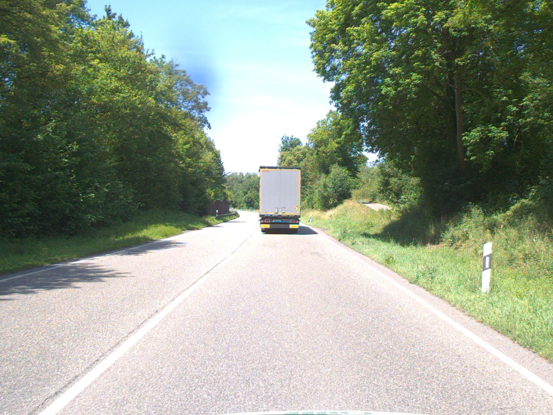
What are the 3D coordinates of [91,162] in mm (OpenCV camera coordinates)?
(-9403, -2206, 28837)

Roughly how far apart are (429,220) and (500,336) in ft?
67.6

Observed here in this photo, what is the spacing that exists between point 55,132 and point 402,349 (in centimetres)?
2499

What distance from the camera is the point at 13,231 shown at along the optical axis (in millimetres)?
21949

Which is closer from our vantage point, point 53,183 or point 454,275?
point 454,275

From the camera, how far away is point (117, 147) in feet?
114

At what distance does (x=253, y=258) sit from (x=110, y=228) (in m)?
17.0

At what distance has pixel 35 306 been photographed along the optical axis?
883cm

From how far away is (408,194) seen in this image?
39281 mm

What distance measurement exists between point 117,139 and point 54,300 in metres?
27.4

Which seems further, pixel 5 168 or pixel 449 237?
pixel 5 168

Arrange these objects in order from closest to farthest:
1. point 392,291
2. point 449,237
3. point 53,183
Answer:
point 392,291
point 449,237
point 53,183

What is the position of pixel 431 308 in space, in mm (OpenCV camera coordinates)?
(2463, 1520, 8754)

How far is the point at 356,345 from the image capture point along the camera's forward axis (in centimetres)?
634

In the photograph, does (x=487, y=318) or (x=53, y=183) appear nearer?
(x=487, y=318)

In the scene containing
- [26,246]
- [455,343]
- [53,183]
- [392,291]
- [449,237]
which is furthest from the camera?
[53,183]

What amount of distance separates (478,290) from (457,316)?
1354mm

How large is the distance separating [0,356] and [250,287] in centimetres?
580

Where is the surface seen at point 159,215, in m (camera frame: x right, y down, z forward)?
(-8.99, 0.63, 43.40)

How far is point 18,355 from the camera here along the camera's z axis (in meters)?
5.98

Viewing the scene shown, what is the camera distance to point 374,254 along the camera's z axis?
59.7 ft

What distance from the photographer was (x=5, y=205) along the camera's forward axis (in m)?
22.6

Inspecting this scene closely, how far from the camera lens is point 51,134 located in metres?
26.8
